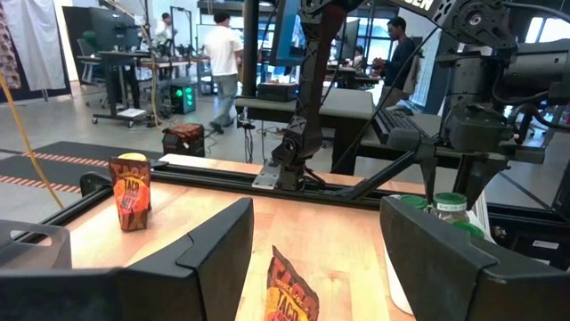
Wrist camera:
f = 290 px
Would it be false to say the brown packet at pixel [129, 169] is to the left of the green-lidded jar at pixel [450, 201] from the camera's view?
no

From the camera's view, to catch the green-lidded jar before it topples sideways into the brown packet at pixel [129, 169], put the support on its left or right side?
left

